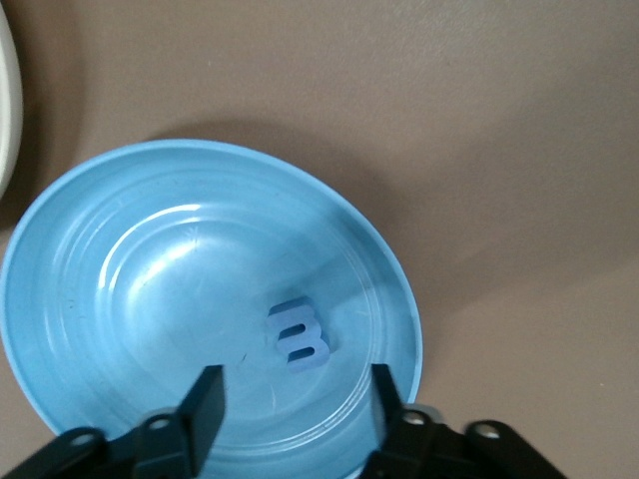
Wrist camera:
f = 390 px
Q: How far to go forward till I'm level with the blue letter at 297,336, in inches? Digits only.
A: 1.2
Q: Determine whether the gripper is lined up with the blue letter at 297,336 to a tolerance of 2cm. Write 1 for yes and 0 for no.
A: 1
